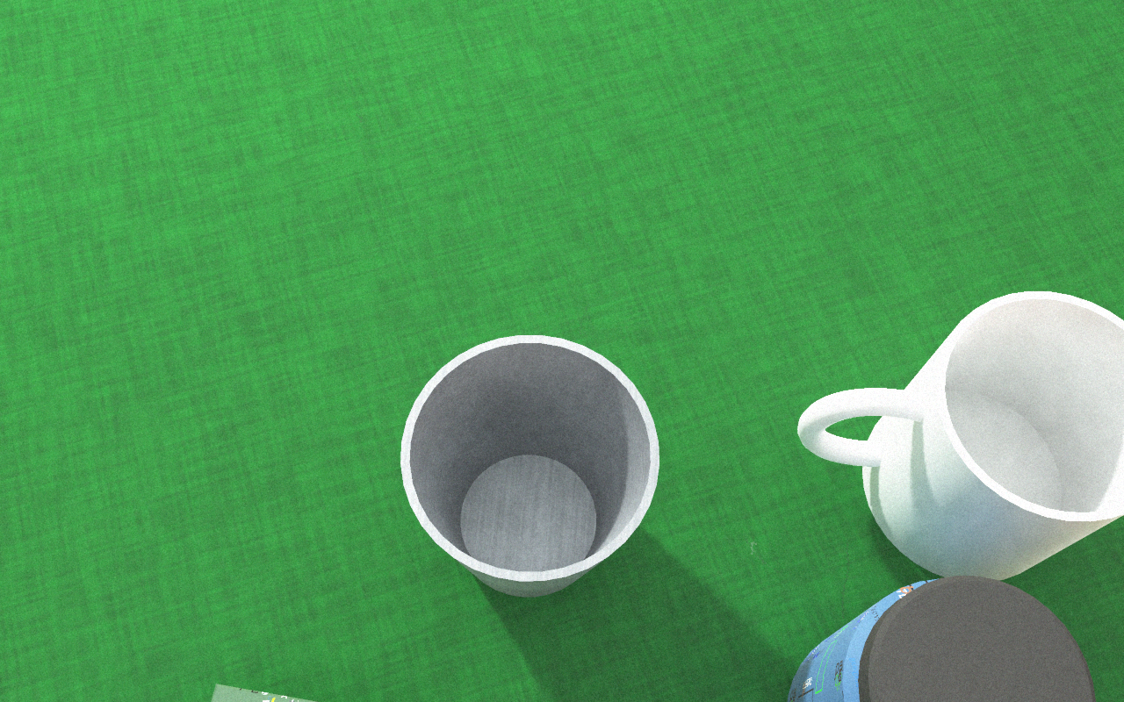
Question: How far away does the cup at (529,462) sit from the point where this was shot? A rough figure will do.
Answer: 47 centimetres

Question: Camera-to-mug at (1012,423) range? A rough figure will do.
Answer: 48 centimetres

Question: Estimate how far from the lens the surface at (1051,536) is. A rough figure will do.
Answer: 39 centimetres

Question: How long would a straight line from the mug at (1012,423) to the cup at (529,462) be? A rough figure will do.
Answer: 20 centimetres

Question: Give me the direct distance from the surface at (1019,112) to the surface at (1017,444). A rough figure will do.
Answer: 17 centimetres

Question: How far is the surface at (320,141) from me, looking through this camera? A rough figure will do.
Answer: 53 centimetres

